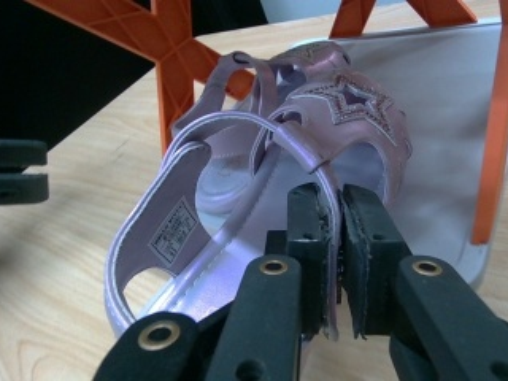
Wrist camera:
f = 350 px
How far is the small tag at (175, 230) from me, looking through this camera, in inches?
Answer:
6.1 in.
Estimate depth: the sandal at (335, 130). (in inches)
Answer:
5.1 in.
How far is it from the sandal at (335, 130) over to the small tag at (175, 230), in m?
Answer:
0.083 m.
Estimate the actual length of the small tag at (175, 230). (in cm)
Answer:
2.5 cm.
